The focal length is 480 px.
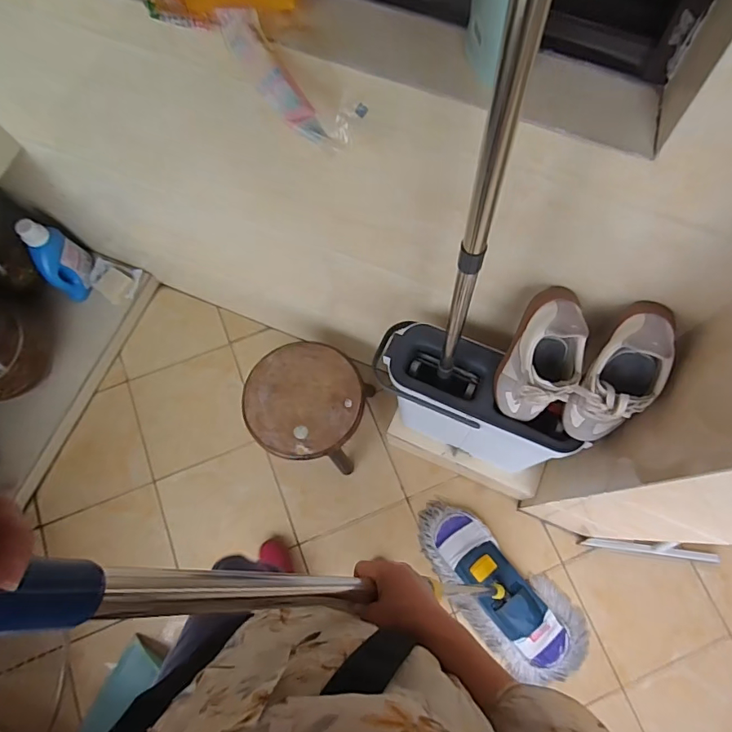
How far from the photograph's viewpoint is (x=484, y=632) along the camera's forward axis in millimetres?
1139

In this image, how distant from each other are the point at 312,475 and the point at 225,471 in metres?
0.250

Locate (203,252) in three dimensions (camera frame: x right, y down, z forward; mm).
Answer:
(-415, -289, 1303)

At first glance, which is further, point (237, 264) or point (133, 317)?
point (133, 317)

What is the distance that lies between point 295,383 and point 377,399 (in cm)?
31.6

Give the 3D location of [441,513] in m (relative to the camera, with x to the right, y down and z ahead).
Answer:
(0.203, 0.393, 1.232)

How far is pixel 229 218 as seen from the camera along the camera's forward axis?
1048mm

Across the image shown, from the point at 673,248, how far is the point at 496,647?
1.028m

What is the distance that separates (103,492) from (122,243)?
0.690 meters

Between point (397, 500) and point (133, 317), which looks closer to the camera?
point (397, 500)

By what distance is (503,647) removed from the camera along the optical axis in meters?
1.121

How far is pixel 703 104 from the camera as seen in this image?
35.2 centimetres

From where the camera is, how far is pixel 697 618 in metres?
1.126

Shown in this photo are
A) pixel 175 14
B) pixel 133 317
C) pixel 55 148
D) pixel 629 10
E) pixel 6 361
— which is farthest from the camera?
pixel 133 317

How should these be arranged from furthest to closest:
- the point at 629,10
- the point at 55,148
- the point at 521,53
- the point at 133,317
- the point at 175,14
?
1. the point at 133,317
2. the point at 55,148
3. the point at 175,14
4. the point at 629,10
5. the point at 521,53

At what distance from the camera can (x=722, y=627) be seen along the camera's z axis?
111.4 centimetres

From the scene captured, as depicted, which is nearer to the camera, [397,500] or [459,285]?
[459,285]

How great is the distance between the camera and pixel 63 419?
1.414 metres

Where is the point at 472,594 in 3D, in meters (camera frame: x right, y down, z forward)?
(0.269, 0.577, 1.155)

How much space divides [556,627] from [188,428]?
1109mm

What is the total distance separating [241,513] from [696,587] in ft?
3.990

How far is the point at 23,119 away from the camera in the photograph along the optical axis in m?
0.992

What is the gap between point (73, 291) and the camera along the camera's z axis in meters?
1.477
